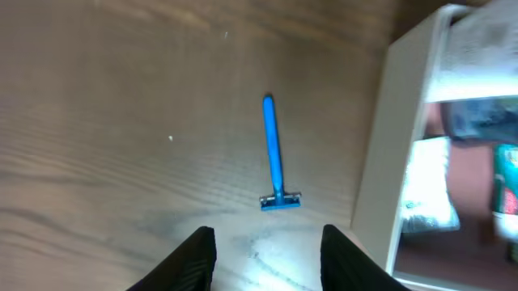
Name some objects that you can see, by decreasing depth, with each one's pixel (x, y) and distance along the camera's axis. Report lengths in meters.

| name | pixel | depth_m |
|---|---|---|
| blue disposable razor | [280, 199] | 0.268 |
| clear plastic packet | [426, 205] | 0.233 |
| white open box | [410, 70] | 0.205 |

